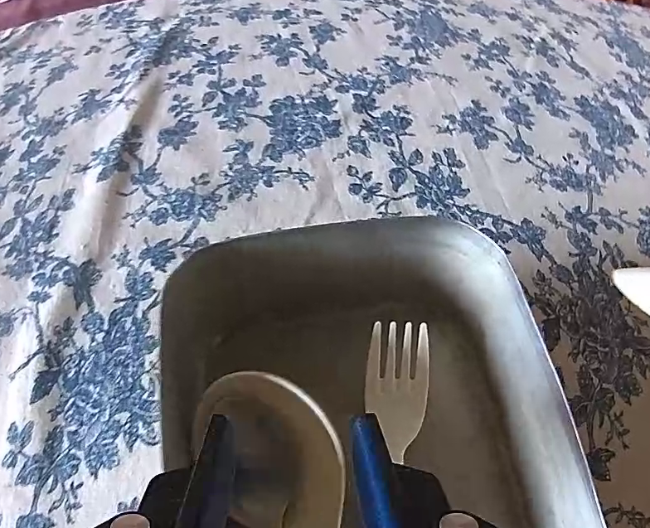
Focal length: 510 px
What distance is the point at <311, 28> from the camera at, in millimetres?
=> roughly 401 mm
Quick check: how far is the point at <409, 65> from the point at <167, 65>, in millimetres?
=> roughly 186 mm
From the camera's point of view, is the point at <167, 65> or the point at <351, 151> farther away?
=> the point at <167, 65>
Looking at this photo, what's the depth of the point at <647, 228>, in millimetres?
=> roughly 261 mm
